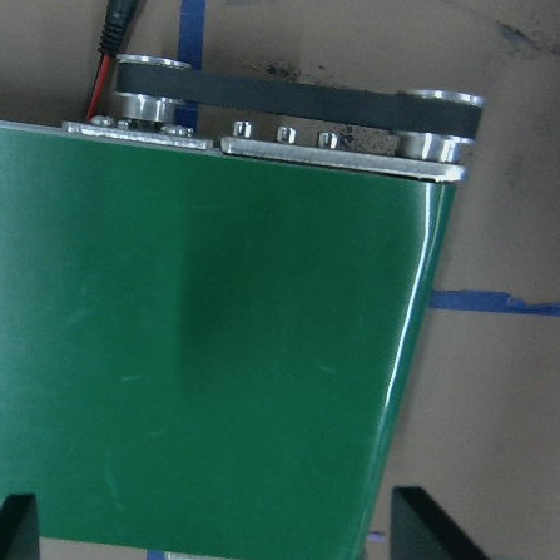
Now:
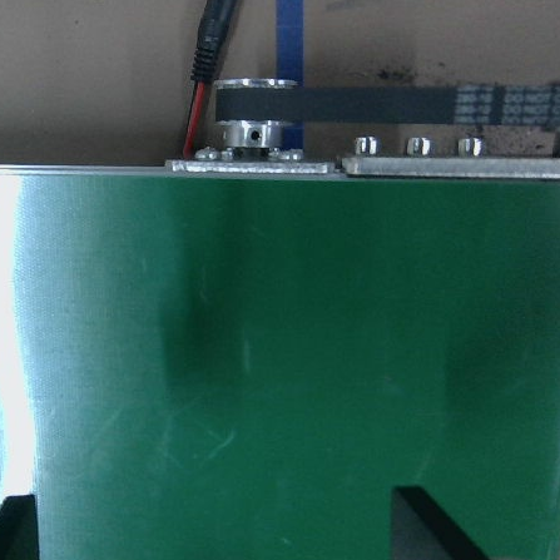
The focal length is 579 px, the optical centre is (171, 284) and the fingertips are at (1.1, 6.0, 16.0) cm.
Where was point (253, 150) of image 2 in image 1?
[147, 123]
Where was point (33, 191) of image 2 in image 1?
out of view
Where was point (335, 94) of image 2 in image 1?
[224, 81]
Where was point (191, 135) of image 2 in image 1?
[94, 104]
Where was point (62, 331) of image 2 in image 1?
out of view
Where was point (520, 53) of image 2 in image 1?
[388, 66]
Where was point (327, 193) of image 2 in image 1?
[202, 166]
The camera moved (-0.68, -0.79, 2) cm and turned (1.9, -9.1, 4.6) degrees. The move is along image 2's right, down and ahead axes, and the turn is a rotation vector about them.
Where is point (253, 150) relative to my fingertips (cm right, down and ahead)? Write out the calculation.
In image 1: (147, 123)
Lens distortion: small
With the camera's turn undone = (147, 123) rotated by (-1.9, 9.1, -4.6) degrees = (227, 142)
Shift in x = 227 - 253 = -26 px
Pixels from centre = 227 - 171 = 56 px
Depth = (focal length × move right - pixels from centre × move ahead) / shift = (579 × (-0.68) - 56 × 2) / (-26) = (-393.72 - 112) / (-26) = -505.72 / (-26) = 19.5 cm
Right of the camera = (x - centre x) × depth / focal length = (253 - 171) × 19.5 / 579 = 2.8 cm
Down from the camera = (y - centre y) × depth / focal length = (150 - 284) × 19.5 / 579 = -4.5 cm
From the fingertips = (right, down, depth) - fingertips = (2.8, -4.5, 19.5) - (1.1, 6.0, 16.0) = (1.7, -10.5, 3.5) cm
Between the fingers? no
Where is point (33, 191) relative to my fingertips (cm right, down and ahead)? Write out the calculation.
In image 1: out of view, so can't triangulate
Depth ≈ 17.9 cm
Right of the camera = (x - centre x) × depth / focal length = (33 - 171) × 17.9 / 579 = -4.3 cm
Down from the camera = (y - centre y) × depth / focal length = (191 - 284) × 17.9 / 579 = -2.9 cm
From the fingertips = (right, down, depth) - fingertips = (-4.3, -2.9, 17.9) - (1.1, 6.0, 16.0) = (-5.4, -8.9, 1.9) cm
Between the fingers? no
